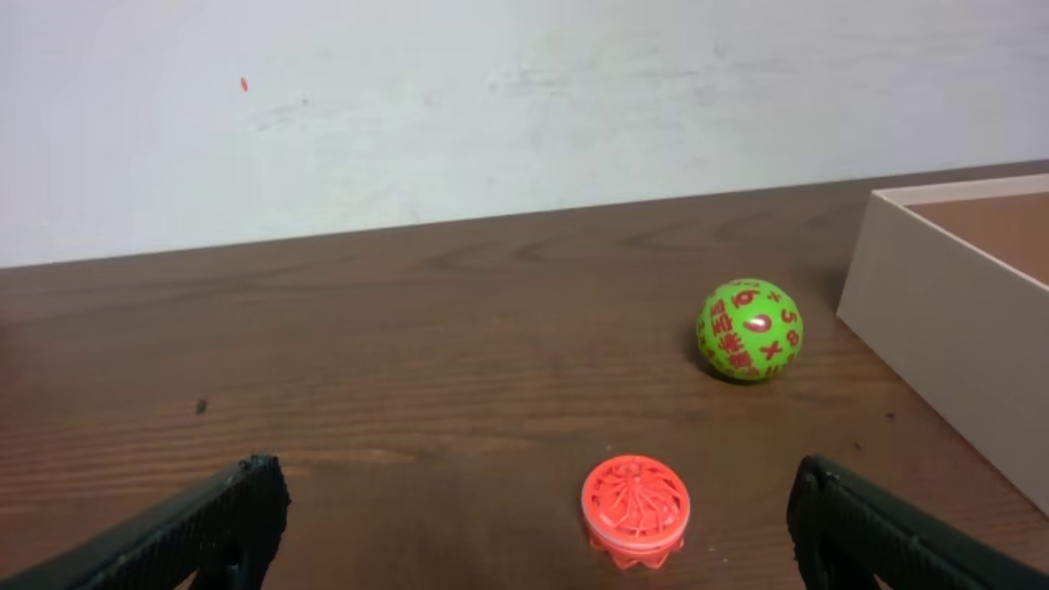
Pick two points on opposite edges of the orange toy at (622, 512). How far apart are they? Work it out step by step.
Physical span ≈ 5.0 cm
Endpoints: (584, 512), (689, 512)
Apparent span = 689 − 584 = 105 px
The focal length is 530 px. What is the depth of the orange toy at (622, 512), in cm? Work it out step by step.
Distance from the camera = focal length × physical span / apparent span = 530 × 5.0 / 105 = 25.2 cm
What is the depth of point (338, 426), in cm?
34.5
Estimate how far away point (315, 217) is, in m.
0.584
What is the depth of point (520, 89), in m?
0.532
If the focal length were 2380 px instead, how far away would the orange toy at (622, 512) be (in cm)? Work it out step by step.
Distance from the camera = focal length × physical span / apparent span = 2380 × 5.0 / 105 = 113.3 cm
